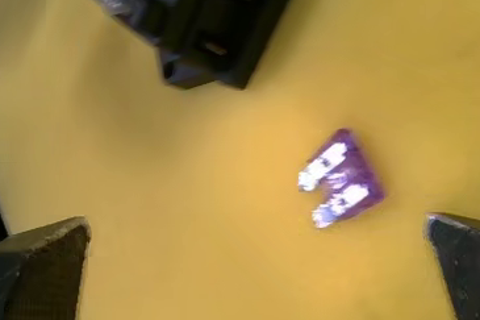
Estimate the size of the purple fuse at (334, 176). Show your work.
Actual span: about 1.7 cm
Edge pixels: (321, 150), (353, 215)
Span in pixels = sqrt((353 - 321)^2 + (215 - 150)^2) = 72 px
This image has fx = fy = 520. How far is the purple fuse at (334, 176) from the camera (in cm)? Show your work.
Distance = focal length * actual span / span in pixels = 520 * 1.7 / 72 = 12.3 cm
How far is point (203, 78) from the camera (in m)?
0.15
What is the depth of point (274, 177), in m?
0.13
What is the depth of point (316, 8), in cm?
13.0
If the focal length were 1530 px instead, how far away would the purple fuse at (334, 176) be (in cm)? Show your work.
Distance = focal length * actual span / span in pixels = 1530 * 1.7 / 72 = 36.1 cm
